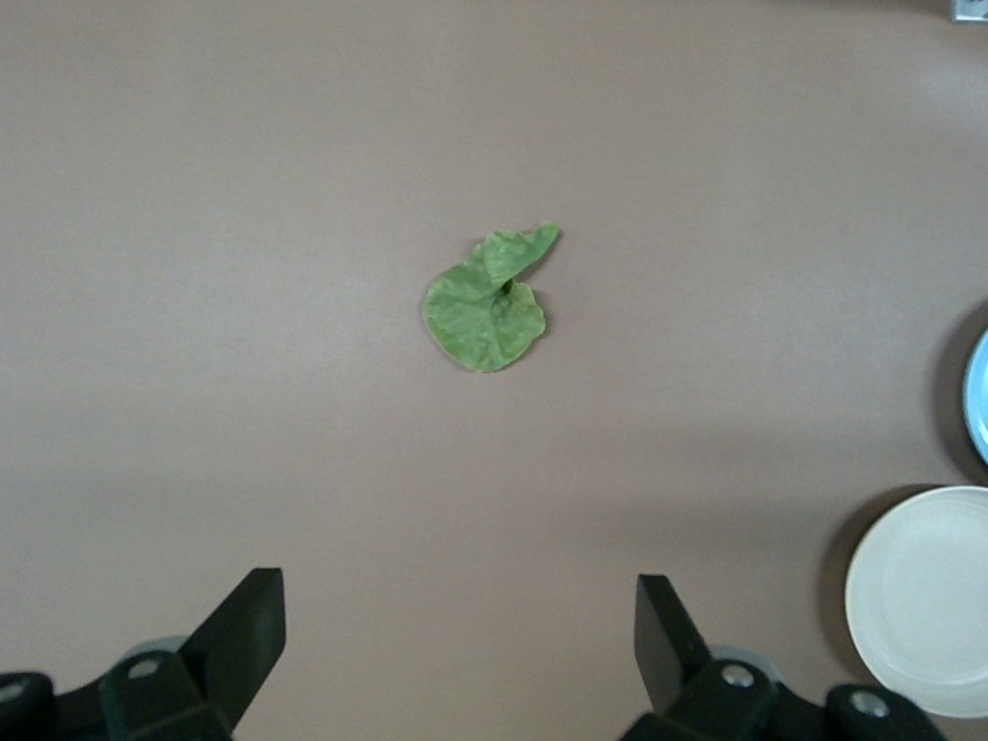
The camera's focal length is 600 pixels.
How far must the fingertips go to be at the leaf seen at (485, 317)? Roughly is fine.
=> roughly 38 centimeters
